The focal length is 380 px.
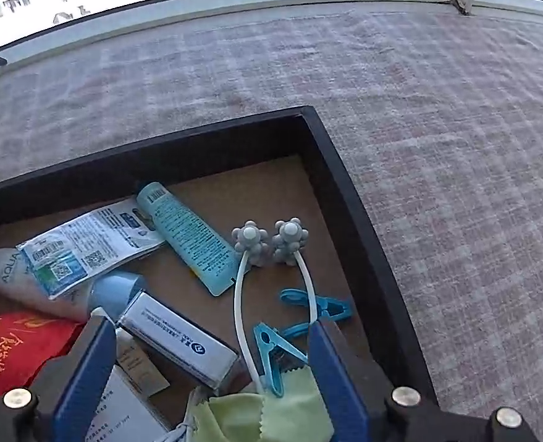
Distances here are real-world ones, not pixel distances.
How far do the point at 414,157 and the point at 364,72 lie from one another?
0.411 feet

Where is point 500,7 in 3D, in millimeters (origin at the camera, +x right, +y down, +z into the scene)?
(446, -388, 533)

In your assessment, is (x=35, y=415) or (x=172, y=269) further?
(x=172, y=269)

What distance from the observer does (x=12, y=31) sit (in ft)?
1.28

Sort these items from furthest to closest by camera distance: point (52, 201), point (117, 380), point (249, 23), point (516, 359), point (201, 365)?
point (249, 23) → point (52, 201) → point (516, 359) → point (117, 380) → point (201, 365)

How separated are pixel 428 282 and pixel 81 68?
441 mm

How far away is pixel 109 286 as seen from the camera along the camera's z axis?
0.767 ft

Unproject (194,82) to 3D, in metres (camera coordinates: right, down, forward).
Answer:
(-0.079, -0.148, 0.381)

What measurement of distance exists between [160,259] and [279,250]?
3.59 inches

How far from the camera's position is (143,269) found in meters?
0.27

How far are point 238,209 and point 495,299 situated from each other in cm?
22.8

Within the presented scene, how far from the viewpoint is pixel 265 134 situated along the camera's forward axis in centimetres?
30.3

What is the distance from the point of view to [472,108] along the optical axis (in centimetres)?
38.3

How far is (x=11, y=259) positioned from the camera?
0.24 metres

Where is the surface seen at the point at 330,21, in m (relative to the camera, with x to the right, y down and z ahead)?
(0.087, -0.261, 0.453)

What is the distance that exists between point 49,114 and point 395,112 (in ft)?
1.23

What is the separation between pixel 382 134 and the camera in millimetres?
353

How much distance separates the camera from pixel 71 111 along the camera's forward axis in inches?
14.20

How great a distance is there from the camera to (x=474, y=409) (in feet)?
0.75

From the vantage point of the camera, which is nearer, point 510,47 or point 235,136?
point 235,136

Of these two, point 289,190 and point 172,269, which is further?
point 289,190

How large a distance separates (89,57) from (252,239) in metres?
0.35

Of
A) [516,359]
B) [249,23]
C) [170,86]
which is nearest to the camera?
[516,359]
